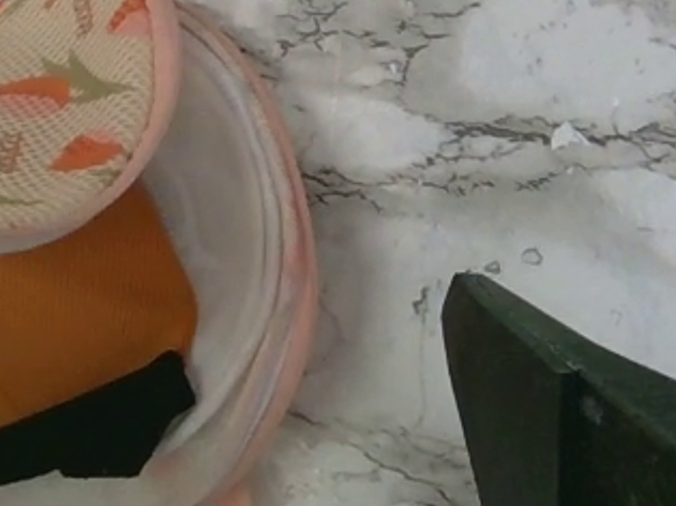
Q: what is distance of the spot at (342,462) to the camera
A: 11.9 inches or so.
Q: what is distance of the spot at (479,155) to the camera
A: 11.4 inches or so.
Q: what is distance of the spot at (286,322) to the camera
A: 10.9 inches or so.
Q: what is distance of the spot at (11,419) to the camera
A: 11.6 inches or so.
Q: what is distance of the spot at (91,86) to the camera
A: 10.0 inches or so.
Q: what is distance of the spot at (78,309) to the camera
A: 11.3 inches or so.
